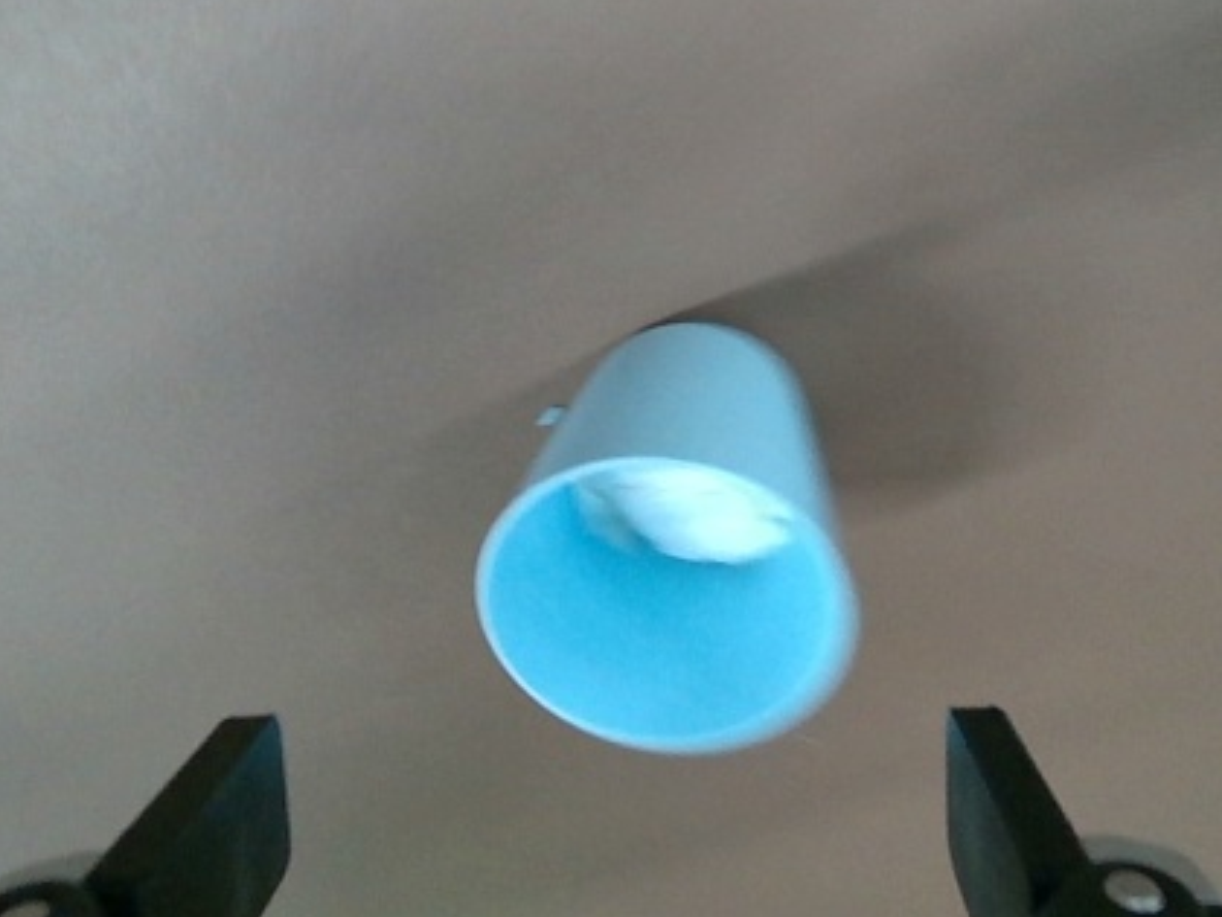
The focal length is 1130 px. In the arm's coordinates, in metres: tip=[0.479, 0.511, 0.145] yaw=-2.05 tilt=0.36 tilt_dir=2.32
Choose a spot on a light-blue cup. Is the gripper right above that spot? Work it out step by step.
Light-blue cup: pixel (667, 601)
Going straight down, the gripper lands at: (685, 448)
Offset right in the picture ~ -0.009 m
Offset up in the picture ~ -0.063 m
Picture right, in the arm's axes = (cos(yaw), sin(yaw)) = (cos(-2.05), sin(-2.05)) = (-0.461, -0.887)
Picture up, in the arm's axes = (-sin(yaw), cos(yaw)) = (0.887, -0.461)
Move = offset right * picture right + offset up * picture up = -0.009 * (-0.461, -0.887) + (-0.063) * (0.887, -0.461) = (-0.052, 0.037) m
Target = tip + move = (0.479, 0.511) + (-0.052, 0.037) = (0.427, 0.548) m
Distance to move = sqrt((-0.052)**2 + 0.037**2) = 0.064 m
Lined up (within 0.02 m)? 0.064 >= 0.02, so no
